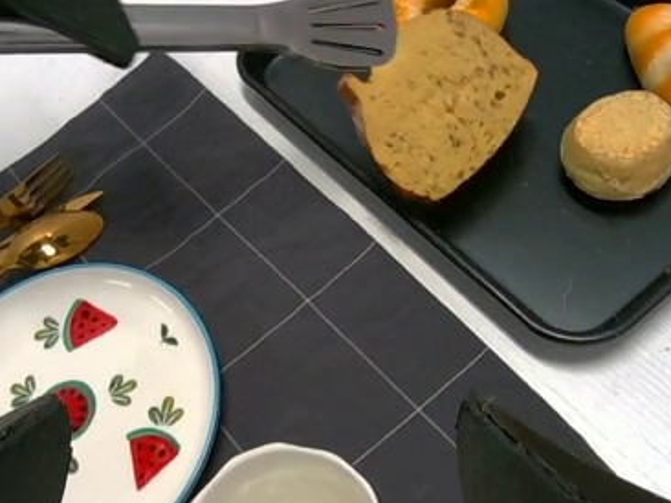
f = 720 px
(1) The bread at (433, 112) stays where it is. Does the plate at (103, 336) need to be moved left or right to reach it?
Solution: right
(2) The plate at (103, 336): which way does the tray at (580, 267) have to move to get there, right or left?
Solution: left
(3) To put the bread where the round bun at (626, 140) is, should it go right or left in the photo?
Solution: right
